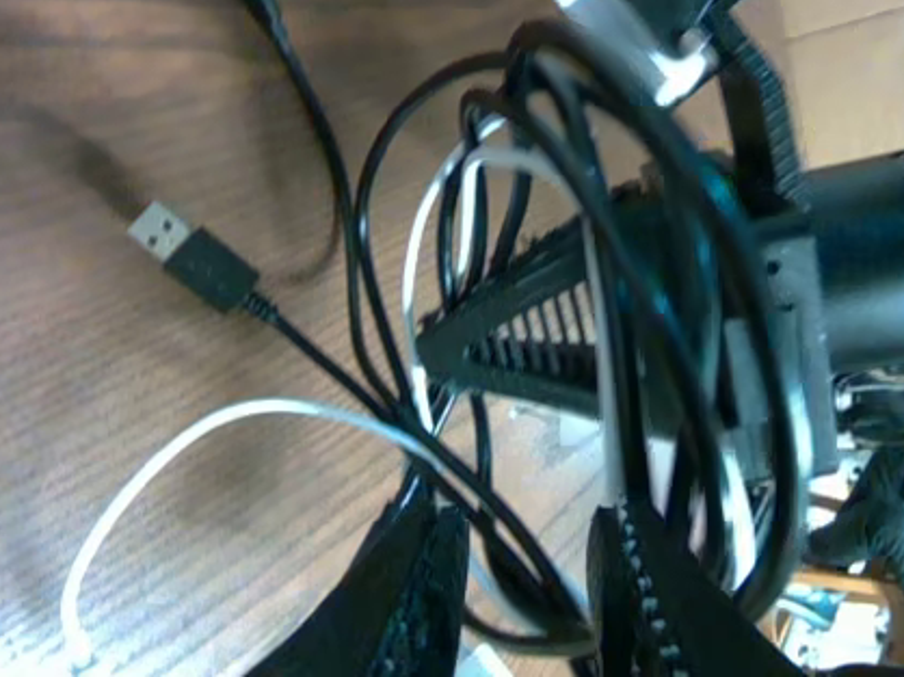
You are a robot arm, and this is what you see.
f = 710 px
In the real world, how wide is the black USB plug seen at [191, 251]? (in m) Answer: Probably around 0.018 meters.
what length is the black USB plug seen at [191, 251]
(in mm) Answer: It measures roughly 41 millimeters.
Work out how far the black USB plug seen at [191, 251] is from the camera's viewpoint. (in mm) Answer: 222 millimeters or so.
